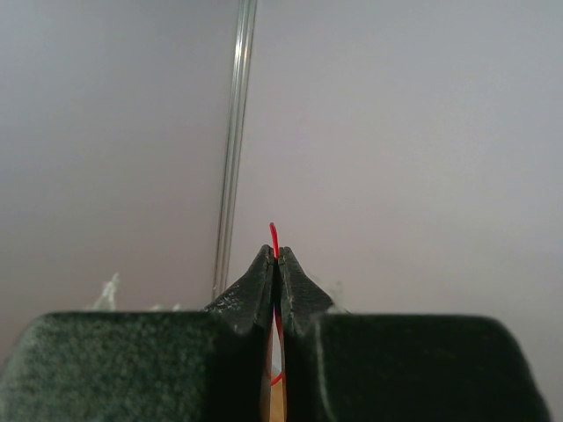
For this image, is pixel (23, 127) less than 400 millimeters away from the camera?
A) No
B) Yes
A) No
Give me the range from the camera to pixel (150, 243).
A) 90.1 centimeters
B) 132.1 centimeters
A) 90.1 centimeters
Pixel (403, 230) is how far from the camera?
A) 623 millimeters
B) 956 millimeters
A) 623 millimeters
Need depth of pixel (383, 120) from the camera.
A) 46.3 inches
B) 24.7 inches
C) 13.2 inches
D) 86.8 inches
B) 24.7 inches
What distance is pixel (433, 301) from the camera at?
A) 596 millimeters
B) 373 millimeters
A) 596 millimeters
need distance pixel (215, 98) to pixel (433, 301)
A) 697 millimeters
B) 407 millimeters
A) 697 millimeters
